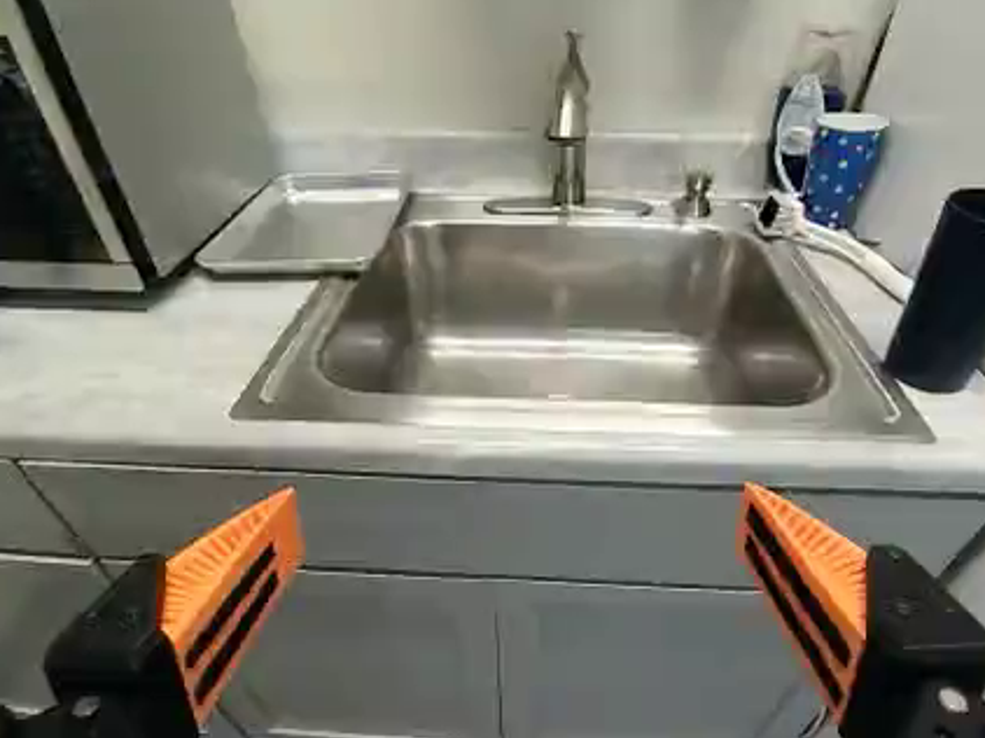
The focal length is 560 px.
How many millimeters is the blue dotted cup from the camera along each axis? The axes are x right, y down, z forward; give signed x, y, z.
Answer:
(431, -298, 713)
